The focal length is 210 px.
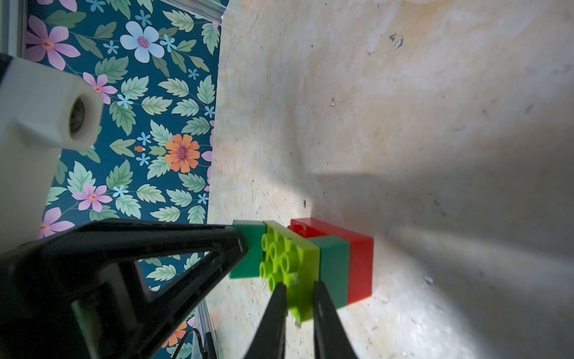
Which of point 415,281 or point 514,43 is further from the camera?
point 415,281

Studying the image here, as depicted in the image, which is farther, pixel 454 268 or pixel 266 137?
pixel 266 137

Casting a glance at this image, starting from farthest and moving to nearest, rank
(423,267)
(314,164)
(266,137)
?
1. (266,137)
2. (314,164)
3. (423,267)

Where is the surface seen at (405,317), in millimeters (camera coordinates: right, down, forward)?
(53, 58, 92)

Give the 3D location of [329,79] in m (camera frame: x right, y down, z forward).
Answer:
(0.029, -0.064, 0.140)

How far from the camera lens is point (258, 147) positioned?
0.24m

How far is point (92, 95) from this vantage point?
0.09 m

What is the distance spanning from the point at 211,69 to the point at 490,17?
675 millimetres

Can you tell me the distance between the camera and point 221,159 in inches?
15.15

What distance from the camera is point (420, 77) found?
0.289ft

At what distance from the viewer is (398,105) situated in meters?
0.10

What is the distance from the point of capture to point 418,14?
9.0 centimetres

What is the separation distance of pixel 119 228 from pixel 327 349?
0.339 ft

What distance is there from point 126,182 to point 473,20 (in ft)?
2.30

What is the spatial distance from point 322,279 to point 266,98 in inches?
7.49

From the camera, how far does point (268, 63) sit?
0.750 ft

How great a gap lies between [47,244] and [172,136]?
1.927ft

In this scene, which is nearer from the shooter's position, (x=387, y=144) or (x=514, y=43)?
(x=514, y=43)

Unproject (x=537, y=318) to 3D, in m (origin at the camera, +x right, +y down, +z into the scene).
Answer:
(0.074, 0.038, 0.059)

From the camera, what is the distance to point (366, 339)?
0.360ft

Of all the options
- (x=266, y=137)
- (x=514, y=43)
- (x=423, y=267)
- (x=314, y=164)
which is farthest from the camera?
(x=266, y=137)

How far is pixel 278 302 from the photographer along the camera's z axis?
72 mm

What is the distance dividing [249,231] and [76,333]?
69 mm
